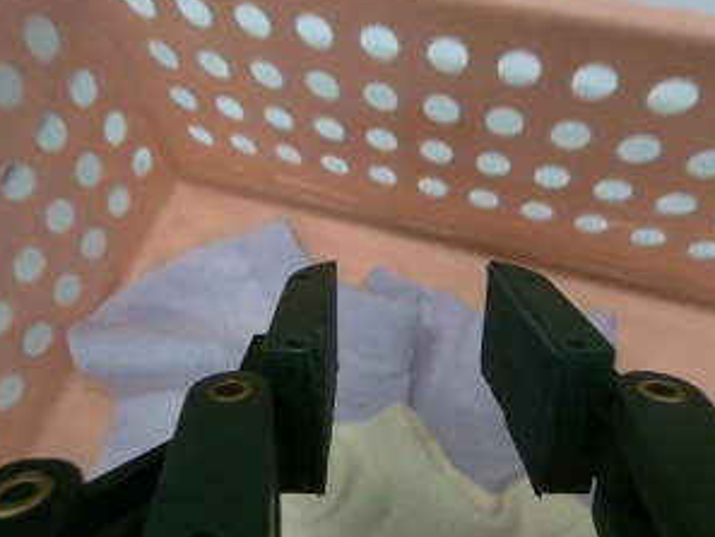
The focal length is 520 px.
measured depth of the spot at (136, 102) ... 15 cm
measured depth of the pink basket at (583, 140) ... 12 cm
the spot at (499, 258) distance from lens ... 16 cm
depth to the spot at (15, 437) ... 14 cm
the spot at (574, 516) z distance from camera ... 10 cm
